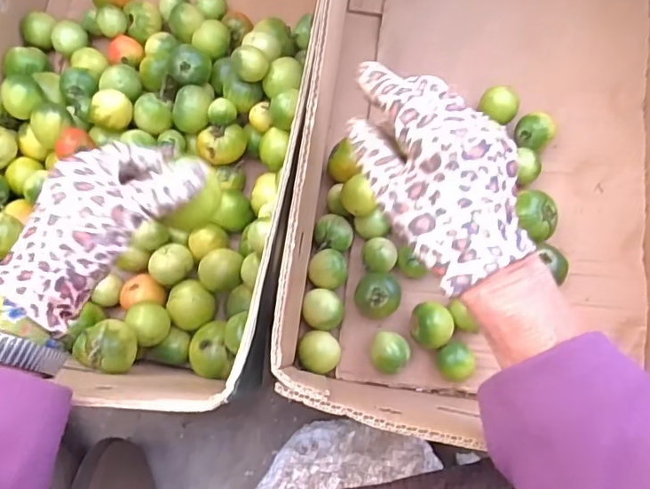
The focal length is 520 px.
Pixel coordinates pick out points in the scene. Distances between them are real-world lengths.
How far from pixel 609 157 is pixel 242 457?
485mm

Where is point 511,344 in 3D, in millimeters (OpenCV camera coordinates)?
(98, 52, 274)

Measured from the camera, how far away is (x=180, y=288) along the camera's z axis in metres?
0.480

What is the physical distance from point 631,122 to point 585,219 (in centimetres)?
12.2

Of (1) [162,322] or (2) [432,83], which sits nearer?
(2) [432,83]

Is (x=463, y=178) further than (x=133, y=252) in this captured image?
No

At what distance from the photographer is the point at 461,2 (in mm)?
584

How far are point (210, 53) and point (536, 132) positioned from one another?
338 mm

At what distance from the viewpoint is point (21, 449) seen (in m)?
0.264

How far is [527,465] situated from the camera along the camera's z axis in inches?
10.65

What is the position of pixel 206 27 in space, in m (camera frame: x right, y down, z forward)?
(-0.122, -0.222, 0.539)

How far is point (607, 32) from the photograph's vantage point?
57.7 centimetres

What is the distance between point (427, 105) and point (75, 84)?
388 mm

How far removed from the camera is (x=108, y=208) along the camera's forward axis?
294 millimetres

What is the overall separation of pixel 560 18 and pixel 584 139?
0.138 metres

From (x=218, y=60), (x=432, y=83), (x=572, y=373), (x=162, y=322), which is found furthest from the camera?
(x=218, y=60)

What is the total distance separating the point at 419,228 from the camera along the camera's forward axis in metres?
0.290

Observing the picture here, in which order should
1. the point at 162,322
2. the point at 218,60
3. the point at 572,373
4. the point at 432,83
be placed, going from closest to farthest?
the point at 572,373
the point at 432,83
the point at 162,322
the point at 218,60

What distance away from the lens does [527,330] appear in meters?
0.271

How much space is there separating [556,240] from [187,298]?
14.77 inches

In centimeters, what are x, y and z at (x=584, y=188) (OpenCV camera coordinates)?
(27.2, -5.8, 55.4)

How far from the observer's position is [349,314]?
0.516 m

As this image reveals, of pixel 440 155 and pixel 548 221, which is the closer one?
pixel 440 155
